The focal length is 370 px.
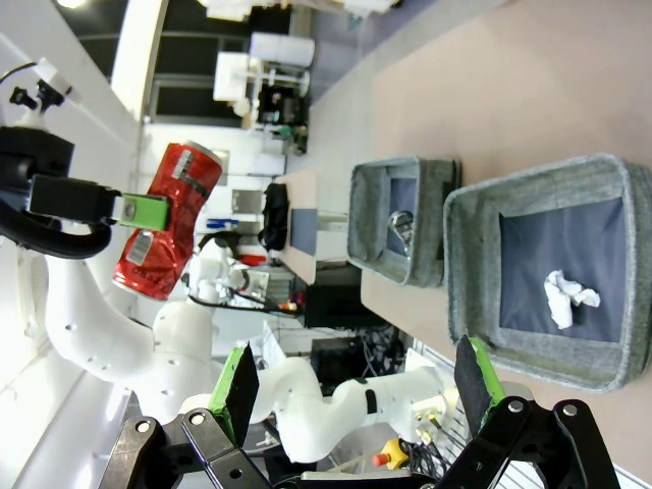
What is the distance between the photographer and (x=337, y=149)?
377.1 centimetres

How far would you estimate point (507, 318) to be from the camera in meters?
0.470

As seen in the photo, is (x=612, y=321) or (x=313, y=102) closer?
(x=612, y=321)

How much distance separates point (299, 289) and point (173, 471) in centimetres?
200.0

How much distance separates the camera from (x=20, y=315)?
1.926 metres

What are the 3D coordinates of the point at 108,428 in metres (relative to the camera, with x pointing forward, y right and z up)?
(3.441, -2.570, -2.036)

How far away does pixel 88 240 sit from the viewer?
22.5 cm

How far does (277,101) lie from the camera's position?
500.4cm

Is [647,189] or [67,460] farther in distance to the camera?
[67,460]

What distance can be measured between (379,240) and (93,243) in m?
0.686

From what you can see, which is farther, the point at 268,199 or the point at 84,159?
the point at 84,159

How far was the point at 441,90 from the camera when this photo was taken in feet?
2.069

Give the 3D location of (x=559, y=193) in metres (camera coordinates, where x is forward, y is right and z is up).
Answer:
(0.381, 0.275, 0.072)

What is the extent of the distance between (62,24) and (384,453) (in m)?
3.614

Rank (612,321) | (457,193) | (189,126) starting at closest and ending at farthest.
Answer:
(612,321)
(457,193)
(189,126)

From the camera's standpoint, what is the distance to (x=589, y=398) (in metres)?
0.331

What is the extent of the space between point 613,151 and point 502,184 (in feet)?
0.475

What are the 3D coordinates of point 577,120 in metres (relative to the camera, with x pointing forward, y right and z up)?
(0.356, 0.297, 0.159)

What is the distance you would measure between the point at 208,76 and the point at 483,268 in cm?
571.1

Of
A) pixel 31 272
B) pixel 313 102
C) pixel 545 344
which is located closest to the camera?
pixel 545 344

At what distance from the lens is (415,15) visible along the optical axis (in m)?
2.248

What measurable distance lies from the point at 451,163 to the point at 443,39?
0.264 meters

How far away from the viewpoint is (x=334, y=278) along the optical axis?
1.987 meters
